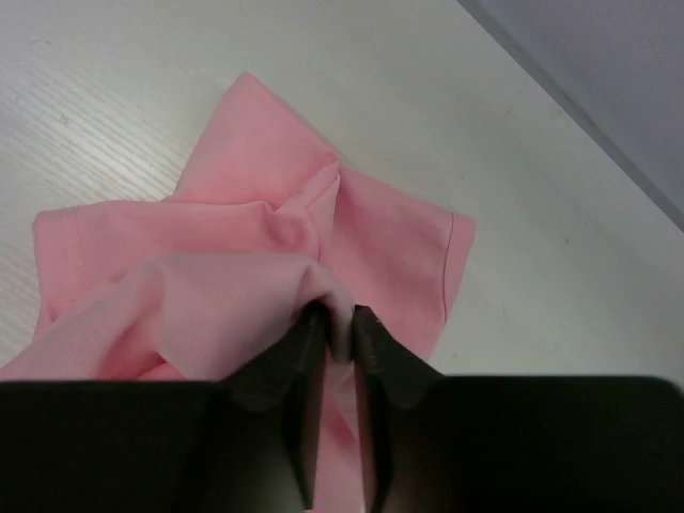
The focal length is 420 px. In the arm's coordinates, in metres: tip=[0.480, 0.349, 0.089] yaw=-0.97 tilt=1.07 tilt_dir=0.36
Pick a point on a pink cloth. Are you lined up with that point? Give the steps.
Pink cloth: at (176, 288)
Spot straight below the gripper: (338, 313)
Offset right in the picture ≈ -0.053 m
Offset up in the picture ≈ 0.009 m
Picture right, in the arm's axes = (cos(yaw), sin(yaw)) = (cos(-0.97), sin(-0.97)) = (0.565, -0.825)
Picture up, in the arm's axes = (-sin(yaw), cos(yaw)) = (0.825, 0.565)
Move = offset right × picture right + offset up × picture up = -0.053 × (0.565, -0.825) + 0.009 × (0.825, 0.565) = (-0.023, 0.049) m
New position = tip + move = (0.480, 0.349) + (-0.023, 0.049) = (0.457, 0.398) m
Distance to move = √((-0.023)² + 0.049²) = 0.054 m
Lined up (within 0.02 m)? 0.054 ≥ 0.02, so no
